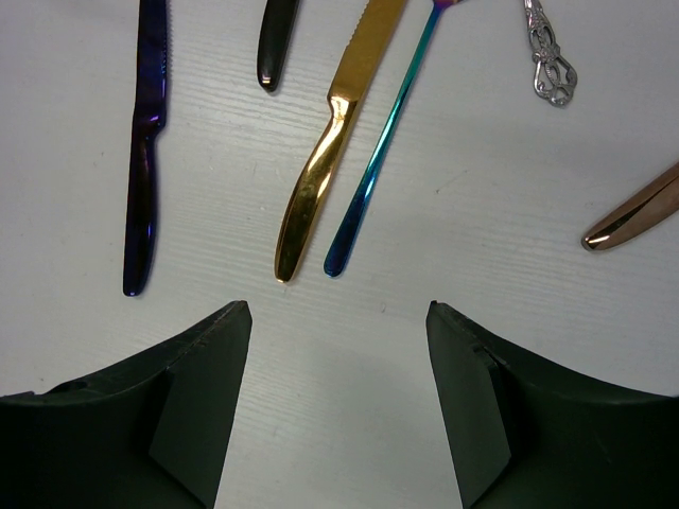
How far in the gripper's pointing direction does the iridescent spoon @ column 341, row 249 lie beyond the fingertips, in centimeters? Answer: Roughly 6.7 centimeters
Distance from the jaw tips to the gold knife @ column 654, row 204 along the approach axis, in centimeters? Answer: Roughly 6.6 centimeters
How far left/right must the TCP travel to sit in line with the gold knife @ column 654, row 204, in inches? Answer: 6.0 inches right
